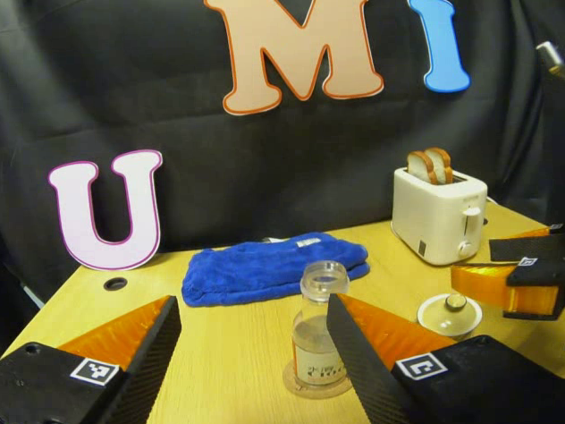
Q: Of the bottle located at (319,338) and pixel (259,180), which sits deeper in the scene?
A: Pixel (259,180).
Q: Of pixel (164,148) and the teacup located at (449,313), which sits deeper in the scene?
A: Pixel (164,148).
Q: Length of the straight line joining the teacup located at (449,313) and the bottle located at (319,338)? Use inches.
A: About 7.9 inches.
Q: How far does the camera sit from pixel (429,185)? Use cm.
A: About 44.5 centimetres.
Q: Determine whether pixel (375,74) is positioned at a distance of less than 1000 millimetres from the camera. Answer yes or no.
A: Yes.
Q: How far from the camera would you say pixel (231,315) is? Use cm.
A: About 40.8 centimetres.
